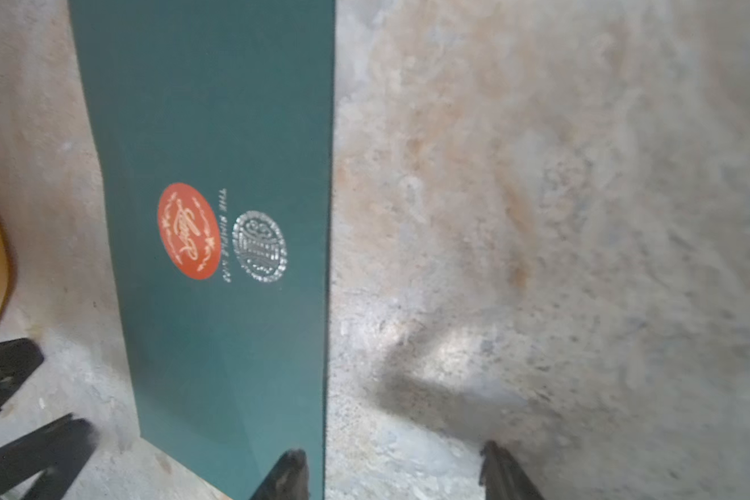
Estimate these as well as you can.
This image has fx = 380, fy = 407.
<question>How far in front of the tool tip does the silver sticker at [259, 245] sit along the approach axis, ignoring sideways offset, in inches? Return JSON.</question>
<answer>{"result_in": 1.8}</answer>
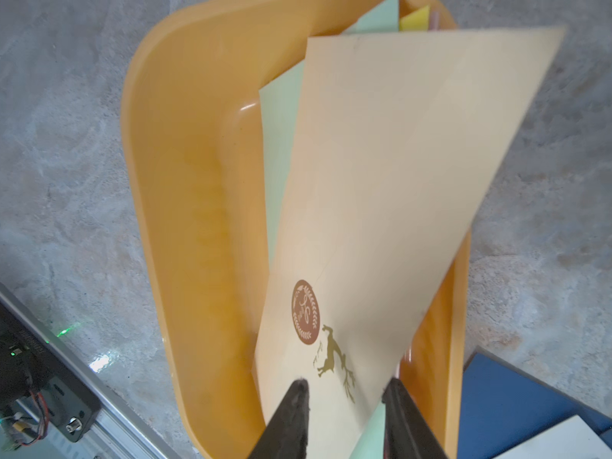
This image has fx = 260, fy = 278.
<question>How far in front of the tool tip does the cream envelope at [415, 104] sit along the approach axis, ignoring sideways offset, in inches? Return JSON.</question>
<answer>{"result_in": 1.0}</answer>
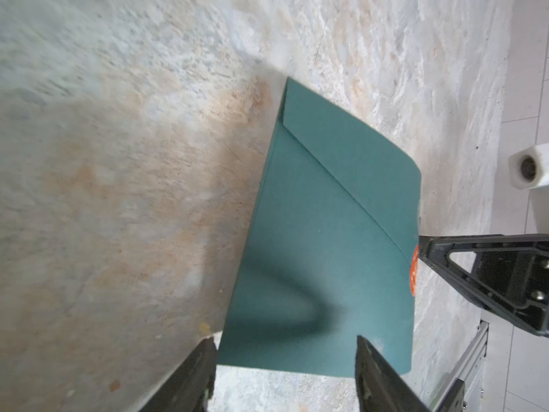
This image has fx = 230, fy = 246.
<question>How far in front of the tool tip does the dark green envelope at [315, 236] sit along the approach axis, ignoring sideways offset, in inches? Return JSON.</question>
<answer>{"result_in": 1.5}</answer>
